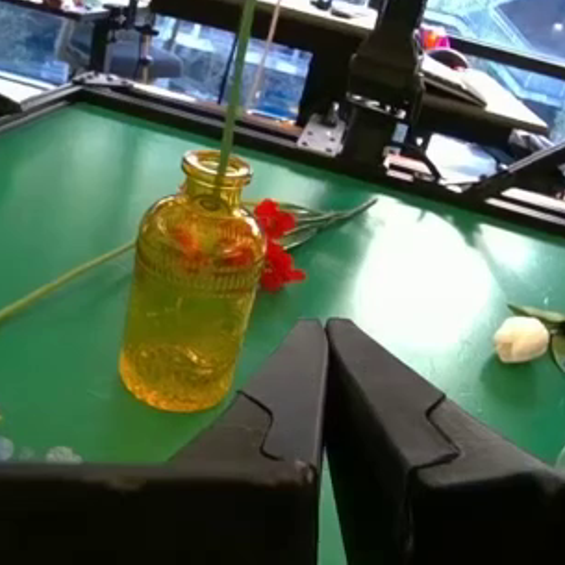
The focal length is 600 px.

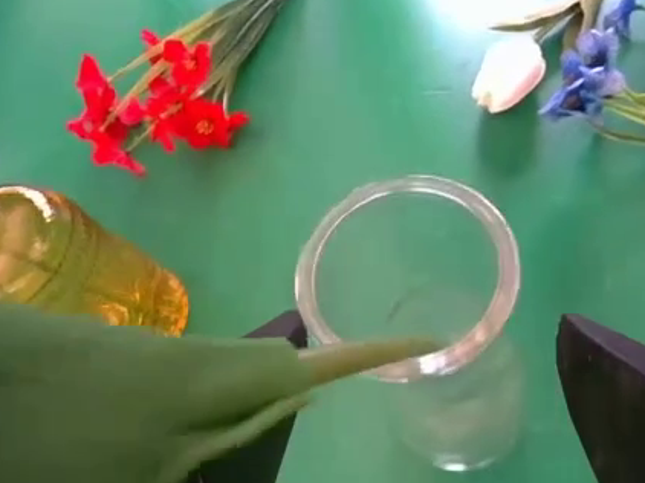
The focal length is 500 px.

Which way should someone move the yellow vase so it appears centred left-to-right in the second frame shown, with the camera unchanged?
Right.
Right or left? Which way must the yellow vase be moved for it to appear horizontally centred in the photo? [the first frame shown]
Right.
